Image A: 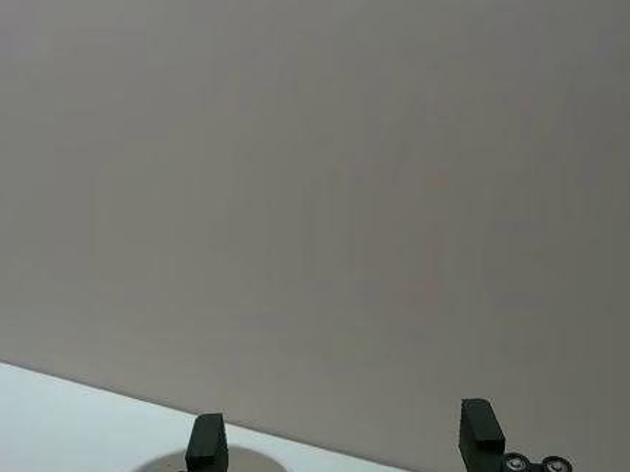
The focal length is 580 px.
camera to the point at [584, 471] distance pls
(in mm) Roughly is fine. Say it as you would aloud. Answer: three hundred eighty-two millimetres
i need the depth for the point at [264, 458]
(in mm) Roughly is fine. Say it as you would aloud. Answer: two hundred eighty-two millimetres
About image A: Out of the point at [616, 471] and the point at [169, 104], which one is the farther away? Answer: the point at [169, 104]
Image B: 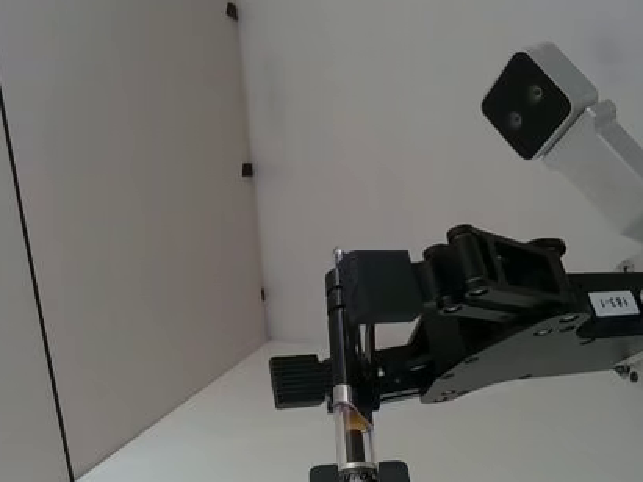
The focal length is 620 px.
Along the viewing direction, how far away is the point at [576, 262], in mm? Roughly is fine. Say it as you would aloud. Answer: seven hundred sixty-five millimetres
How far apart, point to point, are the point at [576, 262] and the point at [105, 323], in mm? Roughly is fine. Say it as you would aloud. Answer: five hundred fifty-eight millimetres
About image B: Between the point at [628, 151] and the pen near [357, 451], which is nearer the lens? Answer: the pen near [357, 451]
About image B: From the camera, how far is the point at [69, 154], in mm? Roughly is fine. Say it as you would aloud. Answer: five hundred fifty-four millimetres
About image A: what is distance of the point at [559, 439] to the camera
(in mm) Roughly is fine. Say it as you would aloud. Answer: three hundred eighty-three millimetres
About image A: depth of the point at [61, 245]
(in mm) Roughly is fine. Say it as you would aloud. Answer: five hundred twenty-nine millimetres
